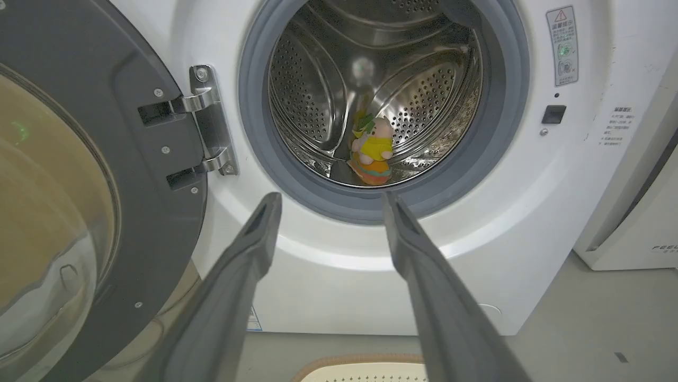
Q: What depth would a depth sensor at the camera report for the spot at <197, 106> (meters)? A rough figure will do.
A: around 0.29 meters
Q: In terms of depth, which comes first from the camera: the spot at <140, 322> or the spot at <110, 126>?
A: the spot at <110, 126>
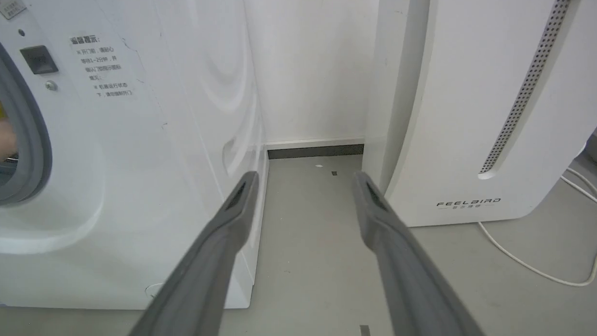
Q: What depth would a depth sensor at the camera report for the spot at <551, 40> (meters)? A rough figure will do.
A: around 0.31 meters
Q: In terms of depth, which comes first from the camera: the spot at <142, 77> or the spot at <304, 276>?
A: the spot at <142, 77>
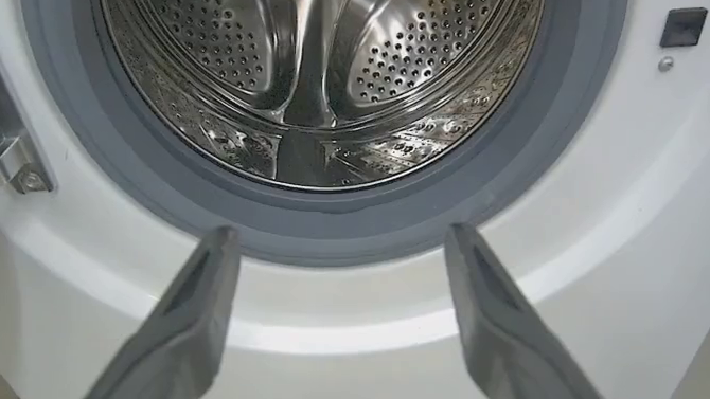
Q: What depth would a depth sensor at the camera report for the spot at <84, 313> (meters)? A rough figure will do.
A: around 0.39 meters
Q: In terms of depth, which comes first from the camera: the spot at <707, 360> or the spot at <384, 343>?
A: the spot at <384, 343>
